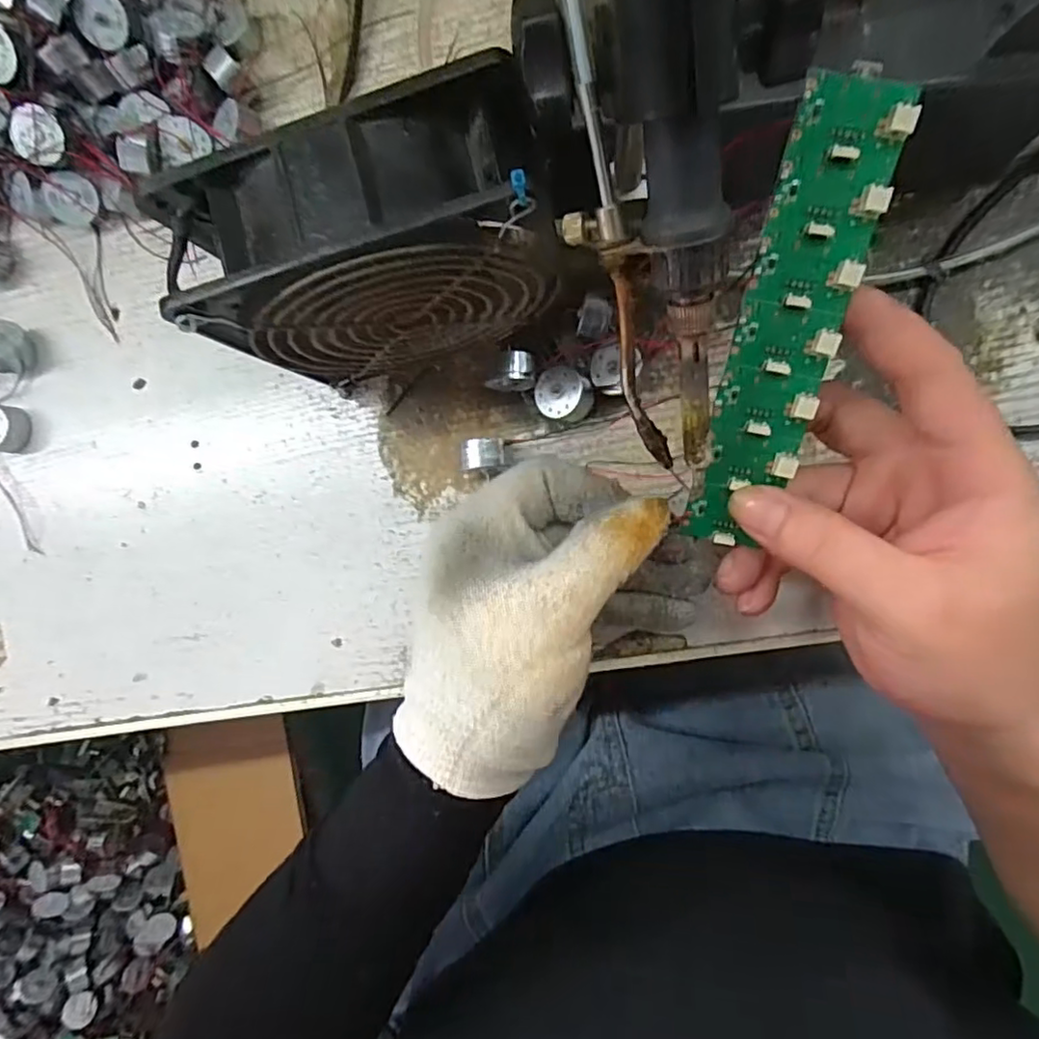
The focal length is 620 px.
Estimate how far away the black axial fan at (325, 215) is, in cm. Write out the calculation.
Endpoints: (158, 308), (543, 177)
Actual size: about 15.3 cm
Size in the image = sqrt((543 - 158)^2 + (308 - 177)^2) = 407 px
Distance from the camera = focal length * actual size / size in the image = 620 * 15.3 / 407 = 23.3 cm
